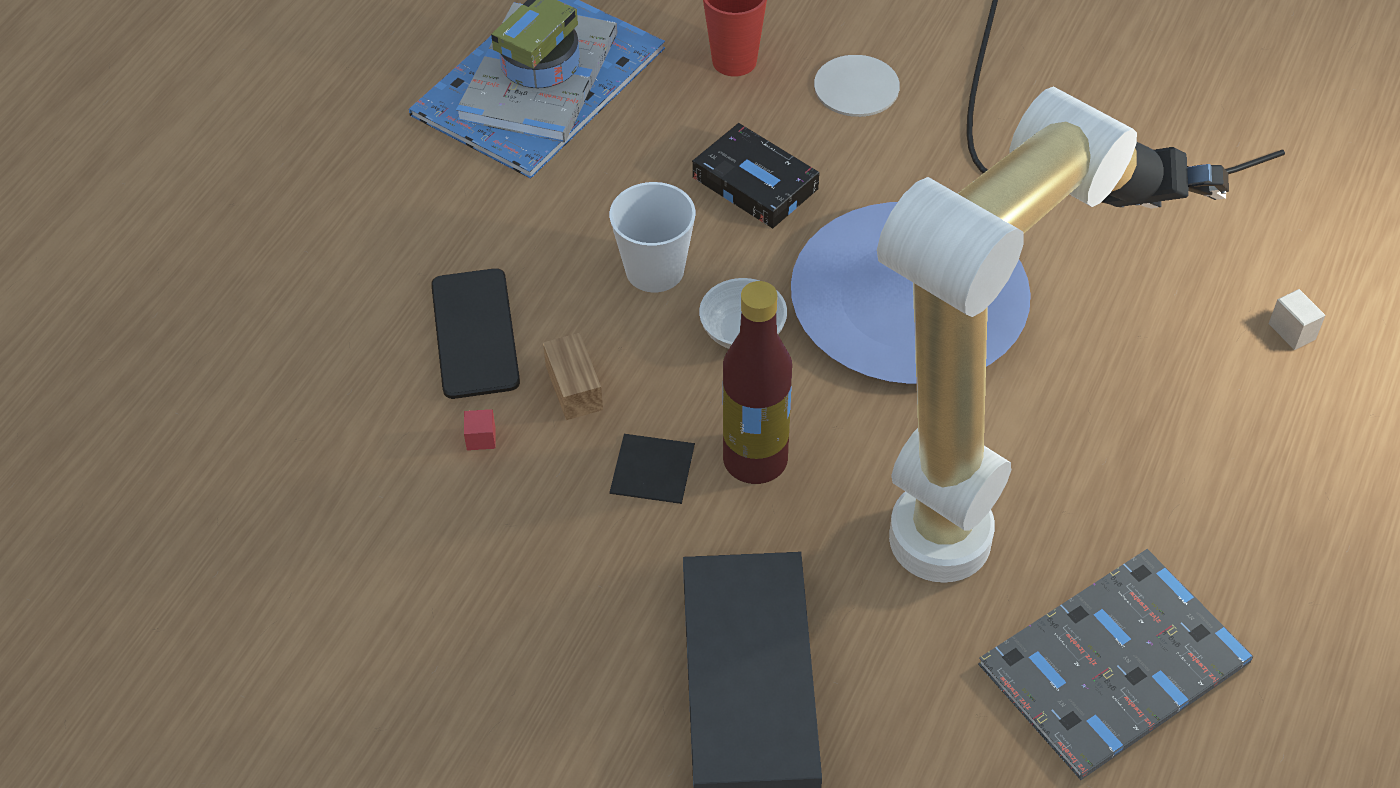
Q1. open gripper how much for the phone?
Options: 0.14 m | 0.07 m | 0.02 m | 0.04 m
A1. 0.07 m

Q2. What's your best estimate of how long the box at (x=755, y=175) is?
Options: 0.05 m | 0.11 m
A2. 0.11 m

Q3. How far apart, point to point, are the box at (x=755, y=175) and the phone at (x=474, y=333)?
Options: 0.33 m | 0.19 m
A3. 0.33 m

